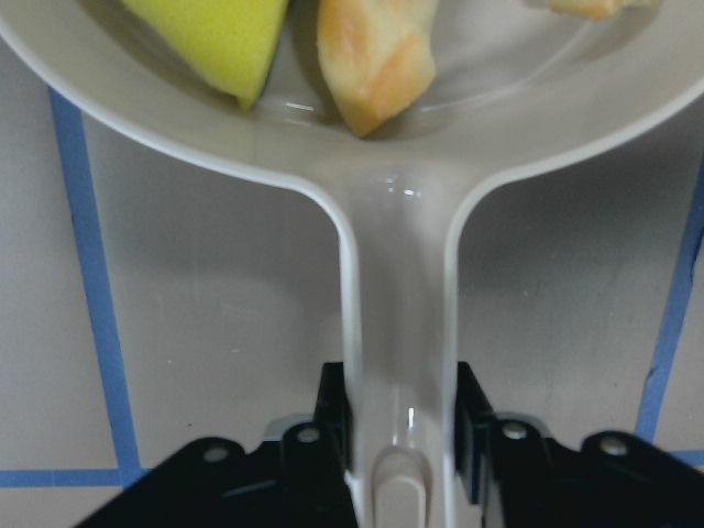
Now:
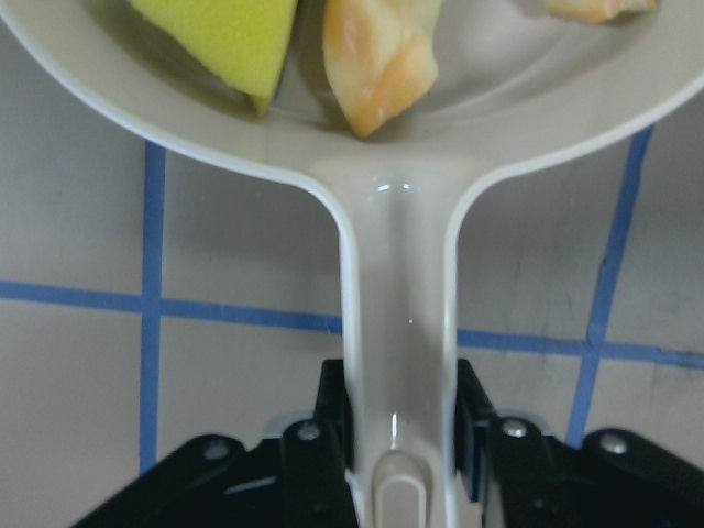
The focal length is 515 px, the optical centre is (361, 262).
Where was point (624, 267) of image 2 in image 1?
[673, 377]
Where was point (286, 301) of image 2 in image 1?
hidden
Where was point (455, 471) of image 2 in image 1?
moved
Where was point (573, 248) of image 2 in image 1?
[614, 363]
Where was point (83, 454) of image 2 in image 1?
out of view
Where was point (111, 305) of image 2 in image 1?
[86, 480]
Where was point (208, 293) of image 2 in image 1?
hidden
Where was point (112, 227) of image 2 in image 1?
[69, 403]
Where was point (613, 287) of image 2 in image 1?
[660, 398]
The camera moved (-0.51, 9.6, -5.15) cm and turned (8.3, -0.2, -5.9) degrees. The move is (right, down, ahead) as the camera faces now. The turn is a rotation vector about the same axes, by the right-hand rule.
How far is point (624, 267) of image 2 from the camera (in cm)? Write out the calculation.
Same point in image 1: (673, 377)
Lens distortion: small
Without the rotation = (673, 377) rotated by (-8.3, 0.2, 5.9) degrees = (673, 493)
Disparity in y = 493 - 267 = 226 px
Pixels from centre = 493 - 262 = 231 px
Depth = (focal length * move down - pixels from centre * move ahead) / disparity = (515 * 9.6 - 231 * (-5.15)) / 226 = (4944 - (-1189.65)) / 226 = 6133.65 / 226 = 27.1 cm
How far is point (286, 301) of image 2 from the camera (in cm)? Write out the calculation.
Same point in image 1: hidden, so can't triangulate
Depth: about 27.1 cm
